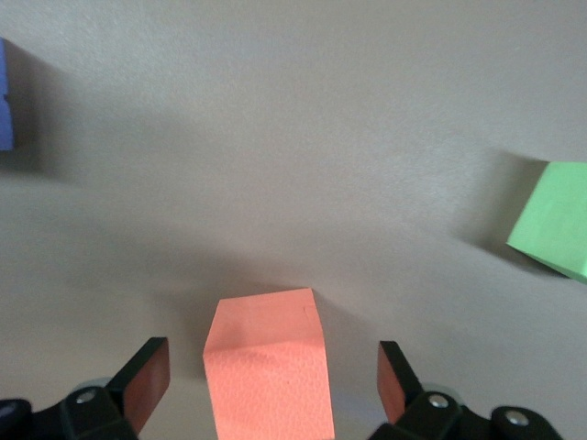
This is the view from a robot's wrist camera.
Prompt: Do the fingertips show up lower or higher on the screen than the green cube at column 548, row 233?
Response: The fingertips are lower in the image.

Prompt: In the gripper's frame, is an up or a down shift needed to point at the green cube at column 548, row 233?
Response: Go up.

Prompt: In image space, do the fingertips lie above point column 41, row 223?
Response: No.

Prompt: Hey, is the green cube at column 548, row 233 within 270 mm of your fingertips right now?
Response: Yes

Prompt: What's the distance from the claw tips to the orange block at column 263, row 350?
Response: 0.006 m, roughly.

